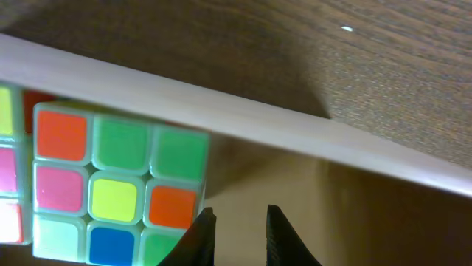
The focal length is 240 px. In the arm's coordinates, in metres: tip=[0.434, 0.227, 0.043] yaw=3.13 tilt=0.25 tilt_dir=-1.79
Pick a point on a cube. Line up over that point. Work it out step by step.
Cube: at (116, 191)
Where the gripper would land: (229, 174)
Error right in the picture ≈ -0.048 m
Error up in the picture ≈ 0.009 m (measured parallel to the ground, though from here the point appears below the landing spot)
Picture right, in the arm's axes = (cos(yaw), sin(yaw)) = (cos(3.13), sin(3.13)) = (-1.000, 0.012)
Picture up, in the arm's axes = (-sin(yaw), cos(yaw)) = (-0.012, -1.000)
Move = error right × picture right + error up × picture up = -0.048 × (-1.000, 0.012) + 0.009 × (-0.012, -1.000) = (0.048, -0.010) m
Target = tip + move = (0.434, 0.227) + (0.048, -0.010) = (0.482, 0.217) m
Distance to move = √(0.048² + (-0.010)²) = 0.049 m
Already lined up (within 0.02 m)? 0.049 ≥ 0.02, so no
